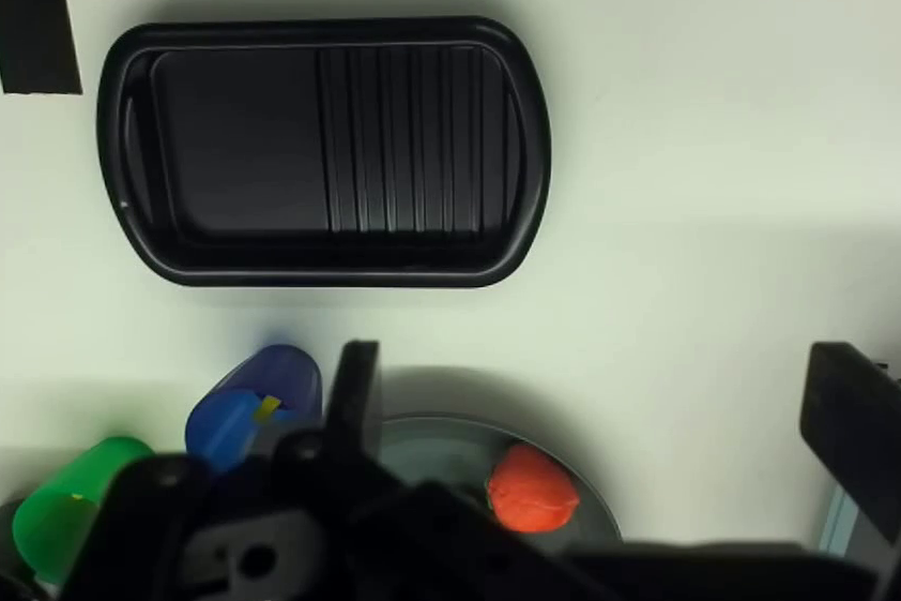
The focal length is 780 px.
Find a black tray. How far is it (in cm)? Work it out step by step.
Pixel: (326, 146)
Opposite edges: (100, 160), (549, 150)
Apparent span = sqrt((549 - 100)^2 + (160 - 150)^2) = 449 px
Real span ≈ 25.8 cm
Distance = focal length * real span / apparent span = 780 * 25.8 / 449 = 44.8 cm
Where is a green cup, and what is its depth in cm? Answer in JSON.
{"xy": [55, 515], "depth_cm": 50.3}
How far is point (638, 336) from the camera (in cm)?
49.9
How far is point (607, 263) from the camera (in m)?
0.482
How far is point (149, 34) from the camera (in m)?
0.434
